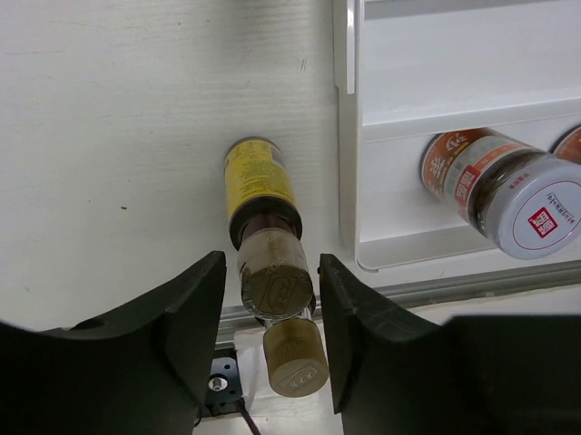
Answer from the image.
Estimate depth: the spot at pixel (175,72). Around 23.2 cm.
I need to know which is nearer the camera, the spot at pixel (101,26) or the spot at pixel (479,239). The spot at pixel (101,26).
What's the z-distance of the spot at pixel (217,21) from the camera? Around 22.1 cm.
